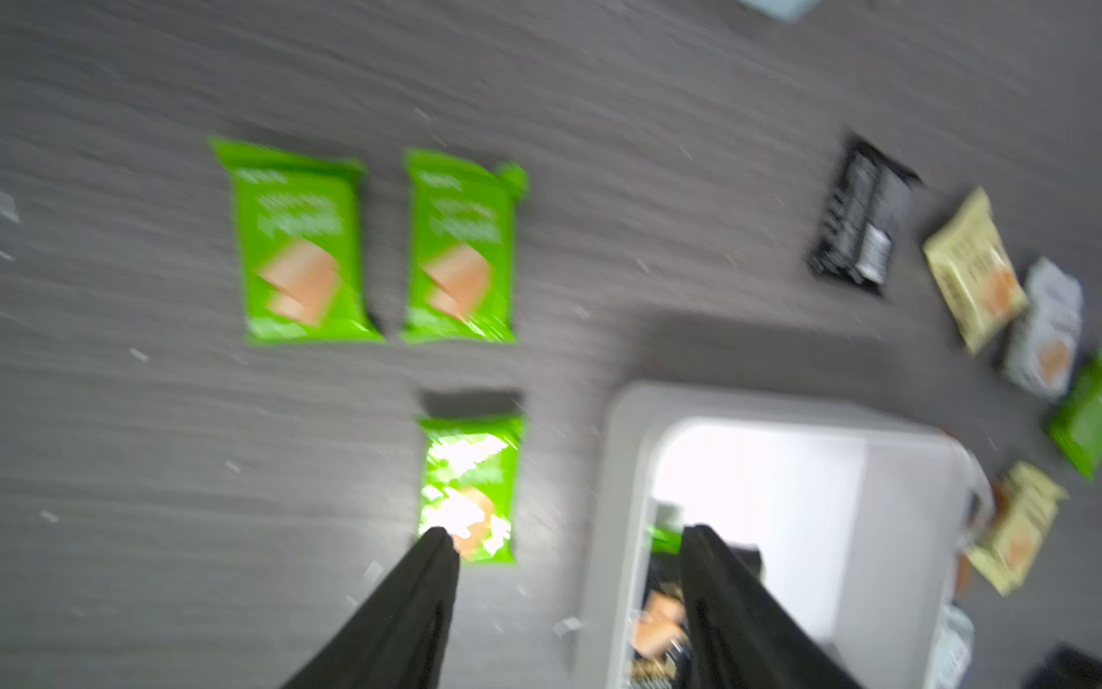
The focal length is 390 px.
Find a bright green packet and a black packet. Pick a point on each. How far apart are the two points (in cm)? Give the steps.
Bright green packet: pixel (472, 453), depth ≈ 18.7 cm
Black packet: pixel (870, 199), depth ≈ 23.3 cm
Offset across the image ≈ 26.5 cm
Depth offset = 23.3 - 18.7 = 4.6 cm
Straight-line distance = √(offset across the image² + depth offset²) = √(26.5² + 4.6²) = 26.9 cm
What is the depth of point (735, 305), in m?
0.228
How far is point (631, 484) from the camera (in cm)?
17.1
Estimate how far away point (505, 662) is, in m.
0.215
